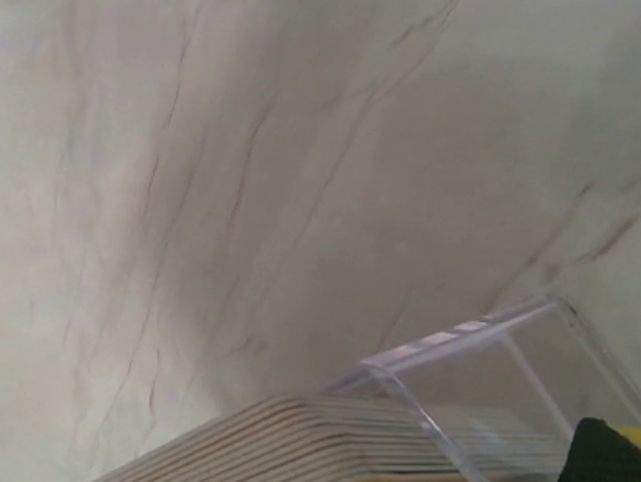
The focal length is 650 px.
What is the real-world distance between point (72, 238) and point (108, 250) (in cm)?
1.5

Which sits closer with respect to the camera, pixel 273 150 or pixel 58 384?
pixel 273 150

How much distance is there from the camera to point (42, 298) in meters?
0.214

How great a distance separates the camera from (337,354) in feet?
0.553

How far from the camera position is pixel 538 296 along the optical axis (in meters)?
0.141

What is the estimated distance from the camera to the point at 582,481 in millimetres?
96

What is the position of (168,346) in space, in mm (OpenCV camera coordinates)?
(-46, 32, 195)

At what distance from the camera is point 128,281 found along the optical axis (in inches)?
7.57

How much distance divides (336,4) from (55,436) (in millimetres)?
192

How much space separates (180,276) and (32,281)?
6.6 centimetres

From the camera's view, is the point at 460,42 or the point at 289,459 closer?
the point at 289,459

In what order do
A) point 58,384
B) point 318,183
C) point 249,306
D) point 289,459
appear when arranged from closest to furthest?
1. point 289,459
2. point 318,183
3. point 249,306
4. point 58,384

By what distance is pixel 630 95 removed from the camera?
0.397ft

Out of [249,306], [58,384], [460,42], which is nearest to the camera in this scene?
[460,42]

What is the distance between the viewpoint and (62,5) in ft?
0.548

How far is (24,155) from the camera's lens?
0.636ft

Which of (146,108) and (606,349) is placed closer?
(606,349)

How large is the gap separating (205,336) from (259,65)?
8.0cm

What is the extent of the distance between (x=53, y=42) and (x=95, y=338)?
9.5cm

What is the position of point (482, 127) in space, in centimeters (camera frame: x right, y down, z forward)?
(3.2, -2.3, 13.3)

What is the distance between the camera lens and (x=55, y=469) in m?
0.247

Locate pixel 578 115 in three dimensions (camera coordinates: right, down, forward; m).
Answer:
(0.047, -0.023, 0.125)

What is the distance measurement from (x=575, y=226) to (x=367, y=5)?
2.36 inches
